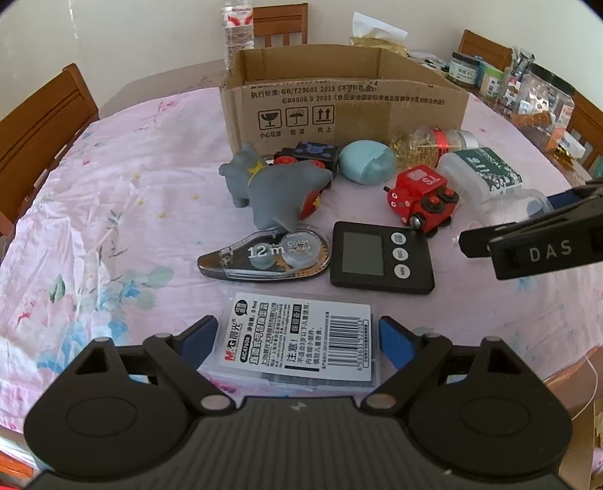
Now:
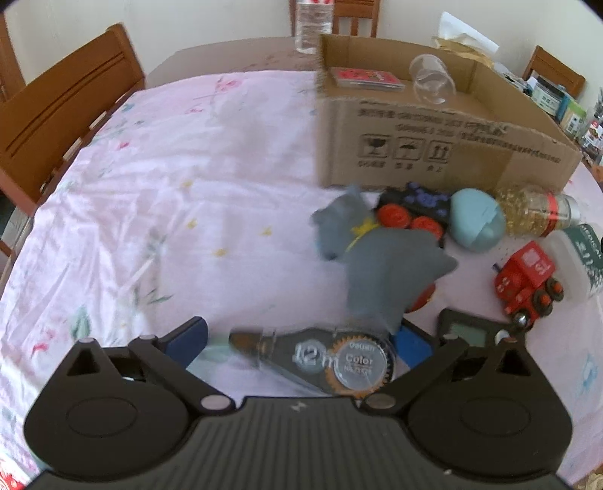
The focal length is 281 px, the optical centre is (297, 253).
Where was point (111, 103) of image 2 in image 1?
[71, 136]
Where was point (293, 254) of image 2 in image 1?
[215, 207]
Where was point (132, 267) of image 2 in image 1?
[97, 236]
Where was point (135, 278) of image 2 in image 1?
[99, 242]
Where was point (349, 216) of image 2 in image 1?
[245, 161]
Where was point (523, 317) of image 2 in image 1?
[417, 220]
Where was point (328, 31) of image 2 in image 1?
[250, 47]
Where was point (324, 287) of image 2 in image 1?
[238, 223]
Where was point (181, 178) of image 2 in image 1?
[132, 173]
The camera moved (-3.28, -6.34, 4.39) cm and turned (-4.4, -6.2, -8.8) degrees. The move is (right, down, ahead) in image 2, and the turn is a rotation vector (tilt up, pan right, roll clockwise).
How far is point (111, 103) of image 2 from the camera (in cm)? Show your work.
Match in image 1: (71, 136)
Lens distortion: too large to triangulate
Depth by eye ≈ 38.7 cm
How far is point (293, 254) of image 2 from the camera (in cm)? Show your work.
Match in image 1: (215, 207)
Lens distortion: small
With the camera's turn undone = (215, 207) rotated by (4.4, 6.2, 8.8) degrees = (255, 176)
Shift in y = 176 − 254 = -78 px
Pixels from centre = 176 − 253 = -77 px
Depth = (focal length × move down − pixels from centre × move ahead) ÷ shift = (281 × (-6.34) − (-77) × 4.39) ÷ (-78) = (-1781.54 − (-338.03)) ÷ (-78) = -1443.51 ÷ (-78) = 18.5 cm
